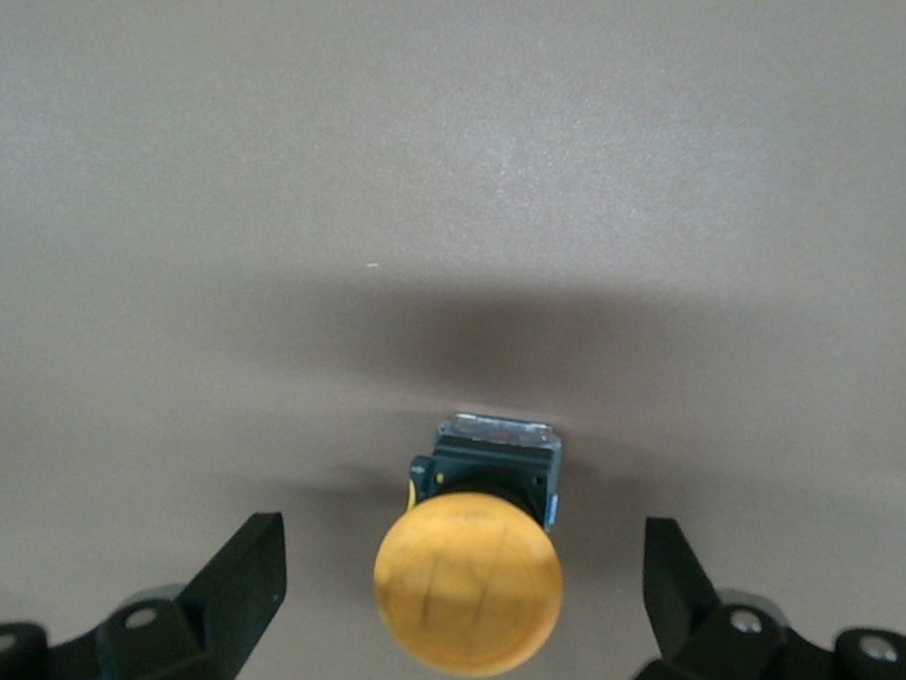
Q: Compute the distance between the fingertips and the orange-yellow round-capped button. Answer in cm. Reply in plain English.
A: 4.3 centimeters, roughly.
